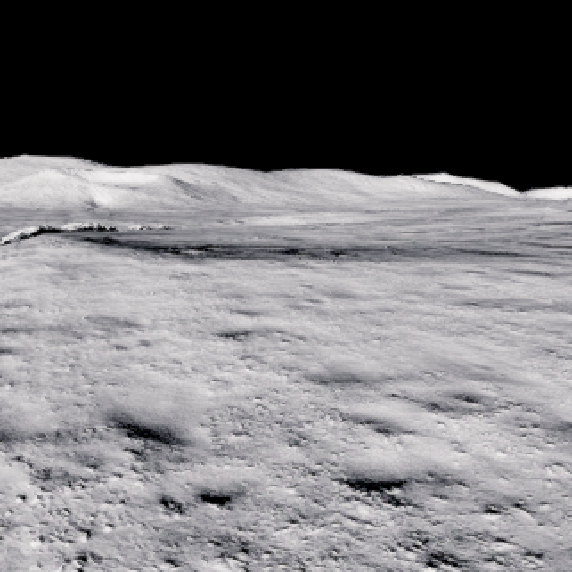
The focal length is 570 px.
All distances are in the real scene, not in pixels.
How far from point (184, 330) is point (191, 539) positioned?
5.01m

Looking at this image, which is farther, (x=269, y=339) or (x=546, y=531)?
(x=269, y=339)

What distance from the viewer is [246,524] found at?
4813mm

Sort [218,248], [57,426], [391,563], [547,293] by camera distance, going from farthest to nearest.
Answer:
[218,248] > [547,293] > [57,426] > [391,563]

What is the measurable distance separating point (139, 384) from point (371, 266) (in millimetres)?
7295

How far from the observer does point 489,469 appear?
574cm

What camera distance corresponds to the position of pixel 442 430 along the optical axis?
640 cm

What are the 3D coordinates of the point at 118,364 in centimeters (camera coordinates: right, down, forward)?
(-241, 110, 812)

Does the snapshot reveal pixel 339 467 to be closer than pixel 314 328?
Yes

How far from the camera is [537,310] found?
10346 millimetres

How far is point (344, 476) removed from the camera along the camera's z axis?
5.53 metres

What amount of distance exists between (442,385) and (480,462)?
5.39 feet

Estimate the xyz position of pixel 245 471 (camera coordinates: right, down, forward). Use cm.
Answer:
(-43, 164, 556)

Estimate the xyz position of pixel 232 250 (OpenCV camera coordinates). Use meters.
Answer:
(-1.67, -1.09, 17.10)

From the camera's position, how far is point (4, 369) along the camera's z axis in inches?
311

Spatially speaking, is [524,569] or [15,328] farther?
[15,328]

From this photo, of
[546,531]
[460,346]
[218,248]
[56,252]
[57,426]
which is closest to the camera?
[546,531]

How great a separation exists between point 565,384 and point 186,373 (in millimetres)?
4515

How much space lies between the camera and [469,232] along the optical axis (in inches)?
904

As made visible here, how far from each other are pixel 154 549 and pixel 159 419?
212 centimetres

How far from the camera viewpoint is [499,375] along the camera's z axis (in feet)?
25.6

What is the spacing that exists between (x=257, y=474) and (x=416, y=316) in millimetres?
5270

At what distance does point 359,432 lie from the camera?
6292mm
